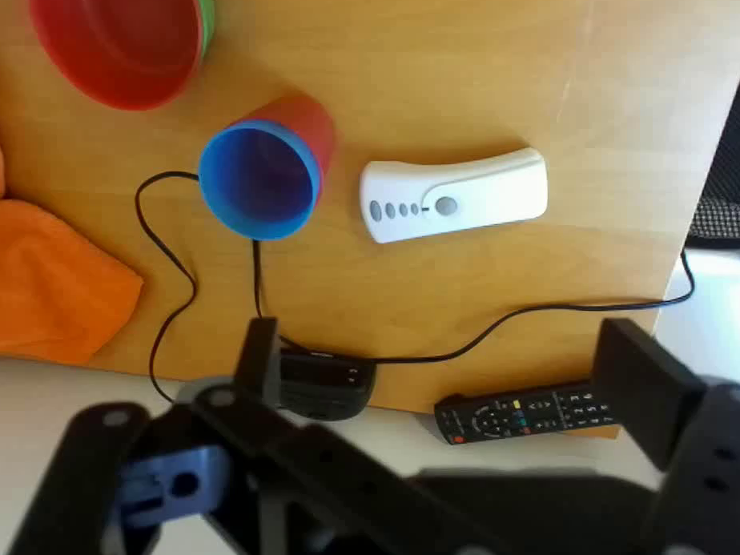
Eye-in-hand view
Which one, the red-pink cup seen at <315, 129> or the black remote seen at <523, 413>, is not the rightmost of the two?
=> the red-pink cup
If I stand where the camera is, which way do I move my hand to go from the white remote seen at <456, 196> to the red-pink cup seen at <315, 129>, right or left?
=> left
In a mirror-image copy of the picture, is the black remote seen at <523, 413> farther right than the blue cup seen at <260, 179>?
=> no
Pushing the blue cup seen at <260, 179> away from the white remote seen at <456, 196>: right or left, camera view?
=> left
